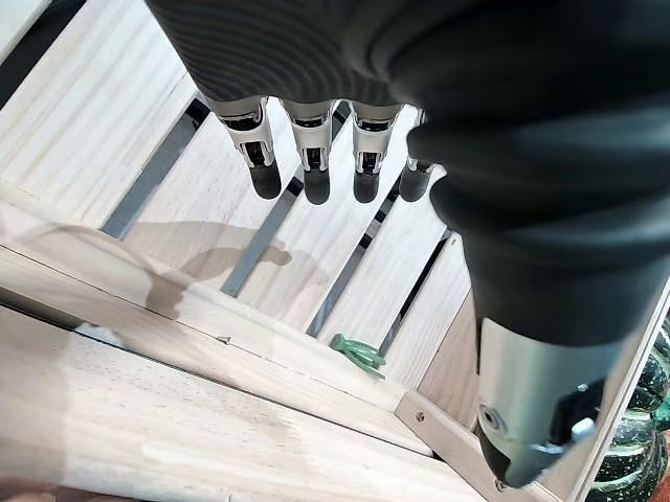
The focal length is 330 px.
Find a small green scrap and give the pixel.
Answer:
(359, 355)

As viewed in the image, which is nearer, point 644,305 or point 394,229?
point 644,305

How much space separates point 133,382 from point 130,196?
119 millimetres

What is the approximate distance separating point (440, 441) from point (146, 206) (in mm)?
250

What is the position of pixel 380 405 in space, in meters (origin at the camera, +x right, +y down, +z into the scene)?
(0.031, 0.107, 0.261)

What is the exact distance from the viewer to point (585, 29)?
38 millimetres

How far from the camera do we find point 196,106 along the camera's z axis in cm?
19.3

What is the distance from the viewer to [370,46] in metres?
0.06

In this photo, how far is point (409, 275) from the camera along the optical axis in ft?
0.95

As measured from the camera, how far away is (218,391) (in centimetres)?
13.6

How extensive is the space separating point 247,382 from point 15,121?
0.17 m

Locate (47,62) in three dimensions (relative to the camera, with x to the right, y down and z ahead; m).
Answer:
(-0.145, -0.104, 0.161)

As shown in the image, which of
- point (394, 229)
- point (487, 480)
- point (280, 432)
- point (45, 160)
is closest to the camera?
point (280, 432)

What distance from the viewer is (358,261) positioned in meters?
0.27

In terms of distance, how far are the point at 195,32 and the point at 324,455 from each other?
0.15 metres

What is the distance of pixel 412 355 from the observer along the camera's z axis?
30.7cm

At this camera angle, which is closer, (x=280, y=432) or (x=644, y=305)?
(x=644, y=305)

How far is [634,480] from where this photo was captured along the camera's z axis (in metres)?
0.25
